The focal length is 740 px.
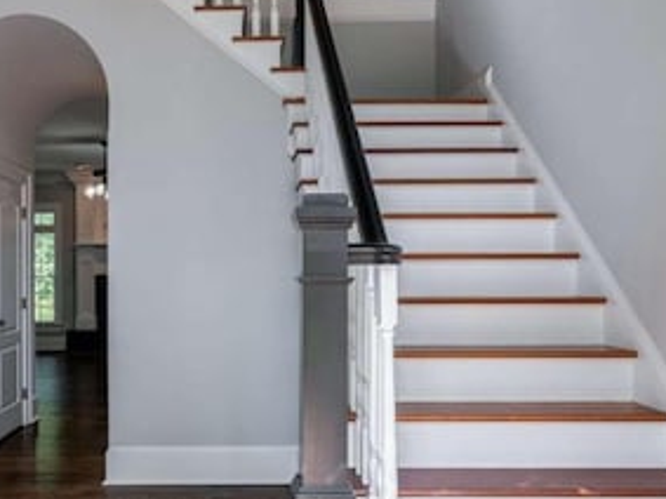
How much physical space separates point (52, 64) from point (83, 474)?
2.63m

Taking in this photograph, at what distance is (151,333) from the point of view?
4.05 meters

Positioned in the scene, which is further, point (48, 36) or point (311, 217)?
point (48, 36)

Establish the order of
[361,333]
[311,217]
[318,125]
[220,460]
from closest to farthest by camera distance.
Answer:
[311,217] < [361,333] < [318,125] < [220,460]

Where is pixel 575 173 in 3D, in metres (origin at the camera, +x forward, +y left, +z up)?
(3.39, -1.00, 0.32)

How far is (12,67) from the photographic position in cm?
456

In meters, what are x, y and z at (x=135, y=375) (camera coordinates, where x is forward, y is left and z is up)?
(4.02, 1.11, -0.70)

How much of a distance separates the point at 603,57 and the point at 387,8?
252 centimetres

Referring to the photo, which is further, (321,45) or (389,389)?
(321,45)

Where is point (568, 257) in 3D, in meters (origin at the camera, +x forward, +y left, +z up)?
(3.33, -0.95, -0.04)

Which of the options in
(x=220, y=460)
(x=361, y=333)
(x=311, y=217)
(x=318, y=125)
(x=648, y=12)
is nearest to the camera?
(x=311, y=217)

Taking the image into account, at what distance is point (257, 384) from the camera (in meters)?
4.12

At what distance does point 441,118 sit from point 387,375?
8.86 feet

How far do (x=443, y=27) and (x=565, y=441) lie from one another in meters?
3.43

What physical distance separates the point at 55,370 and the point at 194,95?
5667mm

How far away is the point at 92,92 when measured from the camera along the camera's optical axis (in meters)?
5.40

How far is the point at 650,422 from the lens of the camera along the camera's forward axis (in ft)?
8.44

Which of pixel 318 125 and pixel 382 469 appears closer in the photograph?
pixel 382 469

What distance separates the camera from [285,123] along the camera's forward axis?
4155mm

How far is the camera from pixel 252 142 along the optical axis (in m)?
4.15

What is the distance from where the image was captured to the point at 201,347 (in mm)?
4090

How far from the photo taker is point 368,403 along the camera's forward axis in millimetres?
2100

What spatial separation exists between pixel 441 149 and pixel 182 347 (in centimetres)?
174
